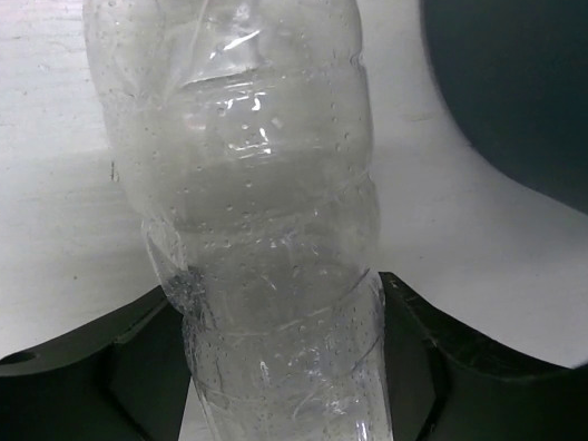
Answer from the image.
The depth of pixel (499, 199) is 0.169 meters.
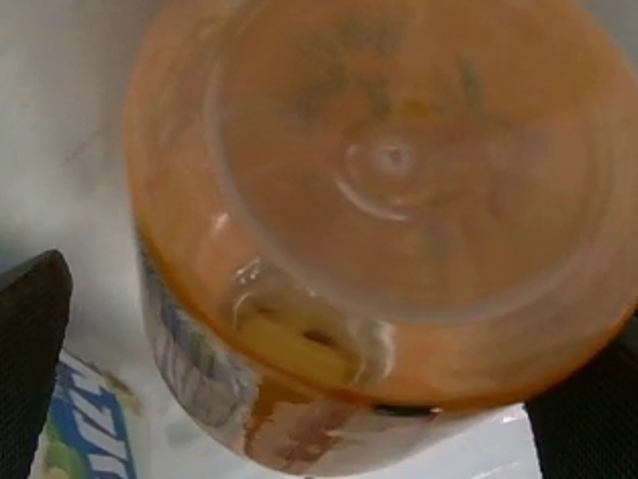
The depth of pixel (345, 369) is 0.079 meters.
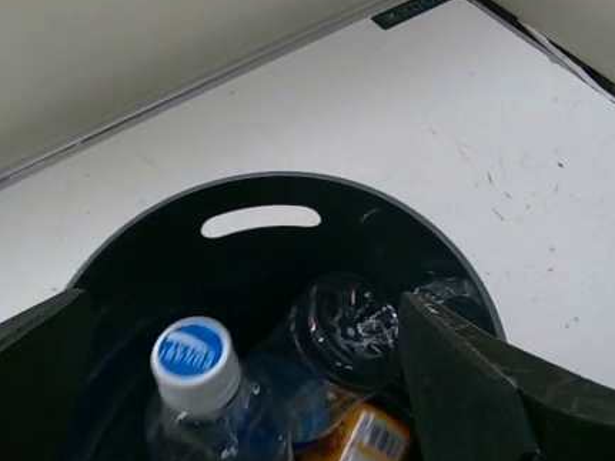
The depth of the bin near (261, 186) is 0.279 meters.
